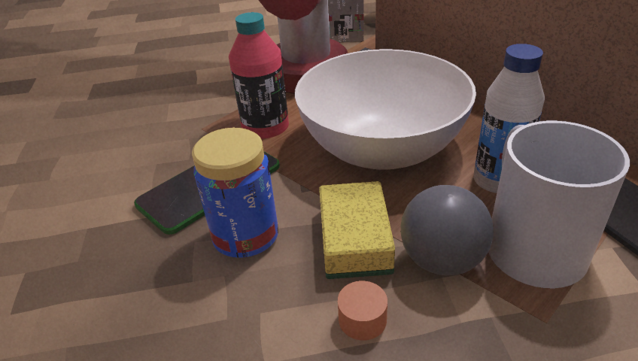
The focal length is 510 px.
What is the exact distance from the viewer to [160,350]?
394 millimetres

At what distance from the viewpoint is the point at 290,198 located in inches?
20.65

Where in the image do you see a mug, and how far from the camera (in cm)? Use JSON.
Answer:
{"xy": [551, 212], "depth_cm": 37.0}

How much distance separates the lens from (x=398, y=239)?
0.469 m

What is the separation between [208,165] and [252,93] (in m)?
0.194

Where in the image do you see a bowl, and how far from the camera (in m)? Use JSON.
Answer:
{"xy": [384, 106], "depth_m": 0.622}

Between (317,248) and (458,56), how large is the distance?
0.320 m

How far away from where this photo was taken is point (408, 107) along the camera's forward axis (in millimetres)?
613

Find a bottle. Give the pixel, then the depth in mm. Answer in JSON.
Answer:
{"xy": [508, 110], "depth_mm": 453}

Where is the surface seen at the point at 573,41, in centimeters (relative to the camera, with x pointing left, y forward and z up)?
(-25.7, 51.8, 14.0)

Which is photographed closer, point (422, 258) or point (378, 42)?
point (422, 258)

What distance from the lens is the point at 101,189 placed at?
0.555 meters

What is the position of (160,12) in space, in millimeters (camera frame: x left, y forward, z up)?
(298, 964, 316)

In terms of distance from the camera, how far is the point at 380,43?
718 mm

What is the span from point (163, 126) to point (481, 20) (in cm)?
40.3

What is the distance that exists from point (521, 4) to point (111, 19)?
2.400 ft

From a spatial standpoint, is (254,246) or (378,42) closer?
(254,246)

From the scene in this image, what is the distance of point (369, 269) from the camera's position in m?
0.431

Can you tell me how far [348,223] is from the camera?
0.443 meters
